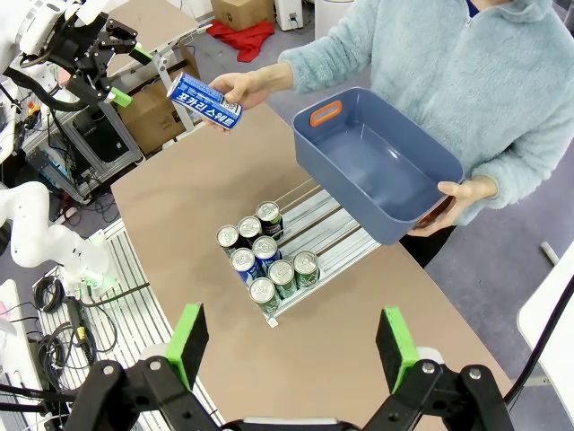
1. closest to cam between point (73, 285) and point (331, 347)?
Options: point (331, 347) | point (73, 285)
point (331, 347)
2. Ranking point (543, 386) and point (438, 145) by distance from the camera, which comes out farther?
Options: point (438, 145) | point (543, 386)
point (543, 386)
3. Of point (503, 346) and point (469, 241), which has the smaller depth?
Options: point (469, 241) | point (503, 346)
point (503, 346)
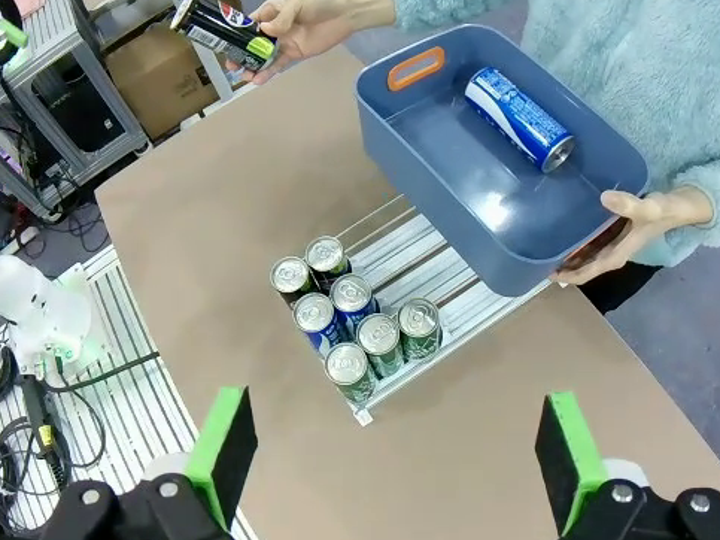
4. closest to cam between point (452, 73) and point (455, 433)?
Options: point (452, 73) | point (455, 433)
point (452, 73)
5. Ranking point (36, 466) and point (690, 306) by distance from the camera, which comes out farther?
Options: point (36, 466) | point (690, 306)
point (690, 306)
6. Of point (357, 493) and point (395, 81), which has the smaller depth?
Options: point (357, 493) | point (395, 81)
point (395, 81)
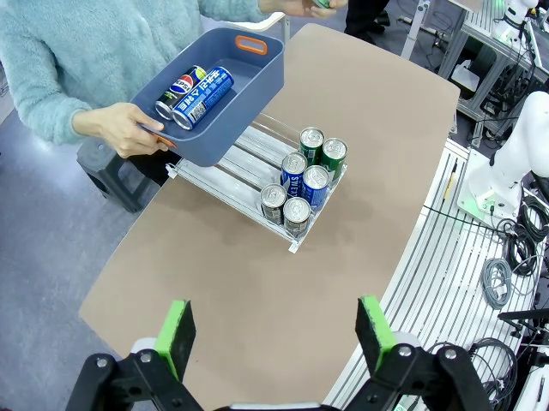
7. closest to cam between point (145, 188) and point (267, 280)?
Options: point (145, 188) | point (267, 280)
point (267, 280)
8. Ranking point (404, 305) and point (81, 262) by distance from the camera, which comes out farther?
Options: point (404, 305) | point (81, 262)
point (81, 262)
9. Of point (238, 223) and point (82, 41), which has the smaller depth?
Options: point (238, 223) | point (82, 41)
point (82, 41)
